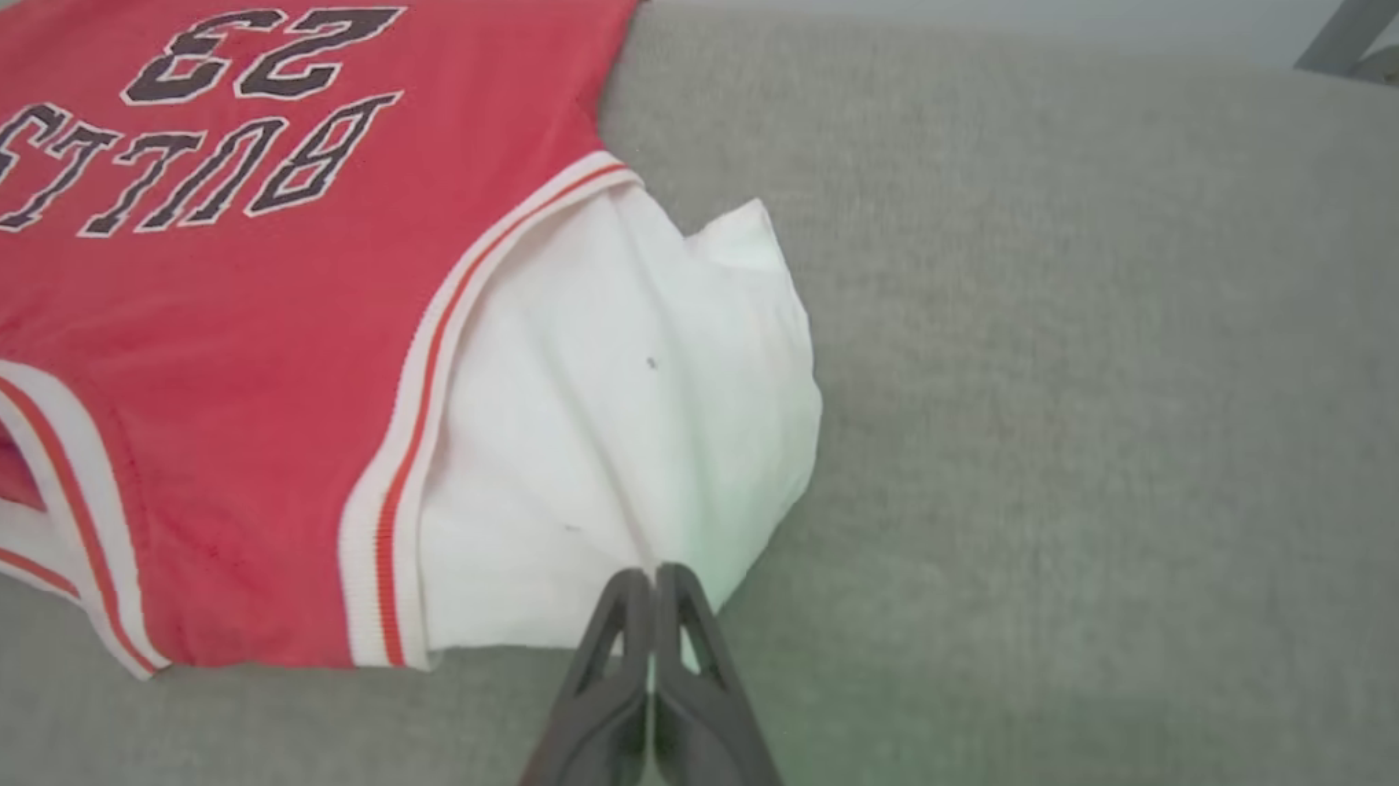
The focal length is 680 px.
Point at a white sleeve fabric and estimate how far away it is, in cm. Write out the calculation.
Position in the image: (632, 392)
Edges: (444, 421), (819, 409)
Span in pixels = √((819 − 444)² + (421 − 409)²) = 375 px
Physical span ≈ 8.0 cm
Depth = focal length × physical span / span in pixels = 680 × 8.0 / 375 = 14.5 cm
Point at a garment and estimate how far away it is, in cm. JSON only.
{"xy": [132, 252], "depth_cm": 19.7}
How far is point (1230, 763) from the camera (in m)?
0.139
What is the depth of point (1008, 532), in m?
0.161
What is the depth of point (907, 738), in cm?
14.6
